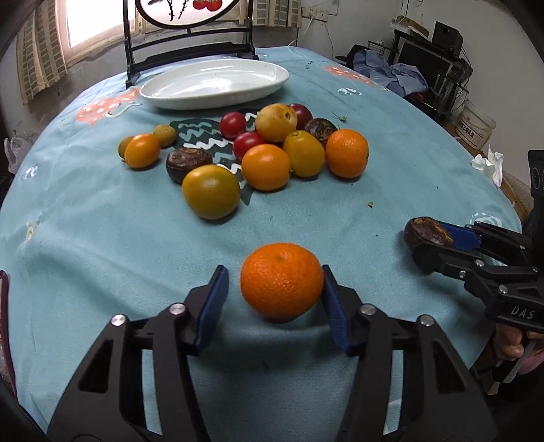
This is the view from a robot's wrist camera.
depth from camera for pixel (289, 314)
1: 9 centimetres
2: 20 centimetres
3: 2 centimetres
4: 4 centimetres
1
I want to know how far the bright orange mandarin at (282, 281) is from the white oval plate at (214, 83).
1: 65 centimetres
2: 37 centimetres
2
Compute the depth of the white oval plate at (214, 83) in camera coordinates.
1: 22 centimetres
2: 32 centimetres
2
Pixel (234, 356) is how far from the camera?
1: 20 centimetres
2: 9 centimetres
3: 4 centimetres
2
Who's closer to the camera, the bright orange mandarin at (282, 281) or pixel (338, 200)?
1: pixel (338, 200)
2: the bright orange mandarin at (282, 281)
2
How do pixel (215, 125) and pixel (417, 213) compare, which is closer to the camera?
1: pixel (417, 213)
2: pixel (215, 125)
1
